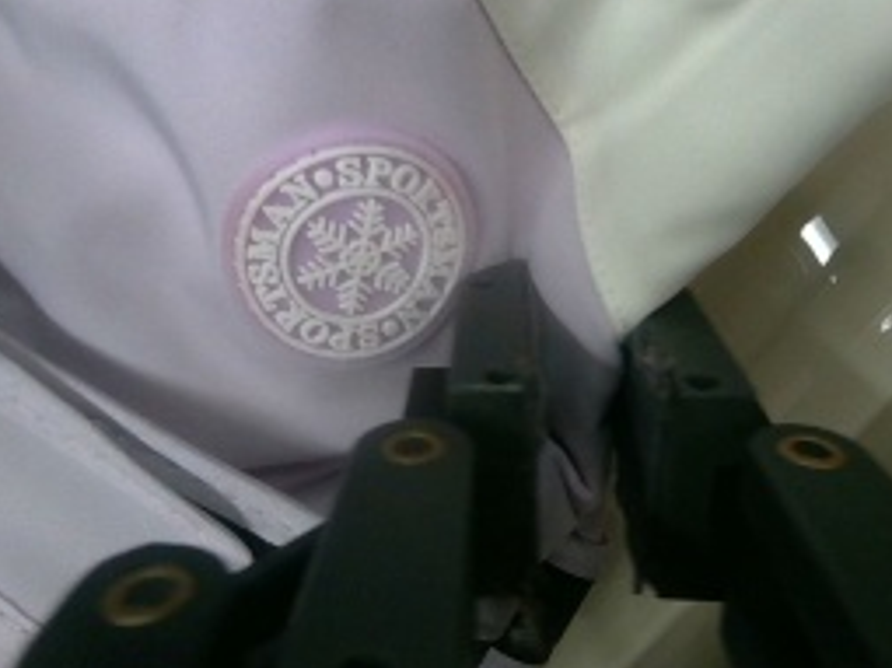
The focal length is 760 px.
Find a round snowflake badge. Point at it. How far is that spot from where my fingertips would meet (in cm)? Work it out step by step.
Where the fingertips would meet: at (552, 340), depth ~ 11.2 cm
Round snowflake badge: at (351, 250), depth ~ 8.0 cm
Ahead = object depth - fingertip depth = 8.0 - 11.2 = -3.2 cm
Right of the fingertips ~ -2.4 cm
Down from the fingertips ~ -1.1 cm
Straight-line distance = sqrt(ahead**2 + right**2 + down**2) = sqrt((-3.2)**2 + (-2.4)**2 + (-1.1)**2) = 4.1 cm
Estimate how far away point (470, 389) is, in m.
0.075
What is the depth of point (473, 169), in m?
0.082
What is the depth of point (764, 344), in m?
0.151
